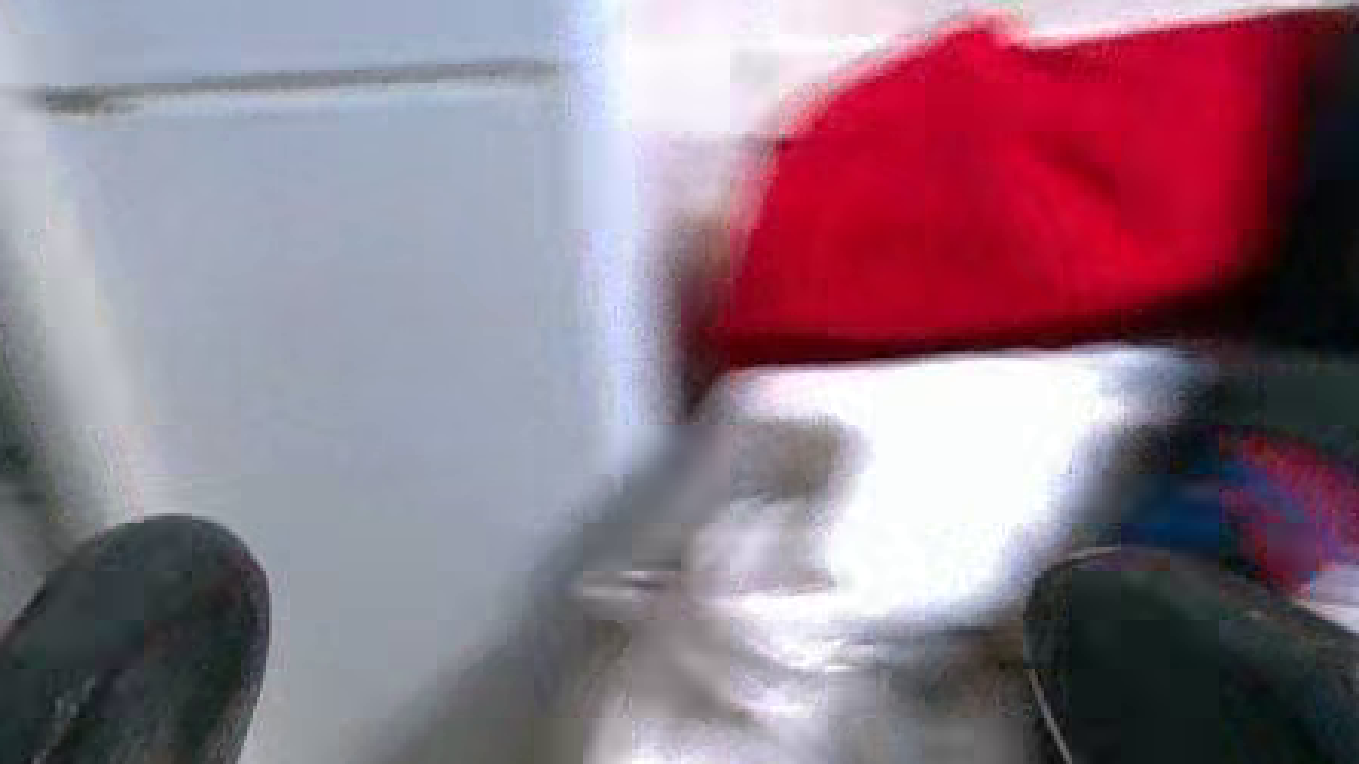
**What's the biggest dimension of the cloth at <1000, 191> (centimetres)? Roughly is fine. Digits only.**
12

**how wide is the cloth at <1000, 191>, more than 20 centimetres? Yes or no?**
no

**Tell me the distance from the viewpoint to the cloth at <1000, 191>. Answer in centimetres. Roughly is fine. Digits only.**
29

